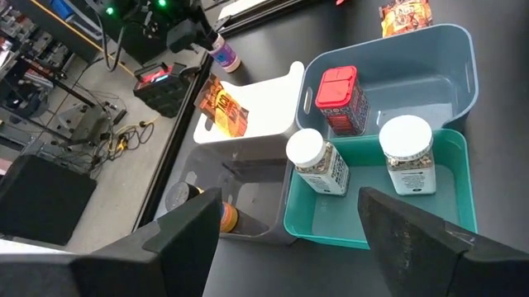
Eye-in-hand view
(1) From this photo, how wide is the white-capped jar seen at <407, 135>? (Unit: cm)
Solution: 4.2
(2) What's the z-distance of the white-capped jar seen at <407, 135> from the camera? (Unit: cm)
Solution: 25.0
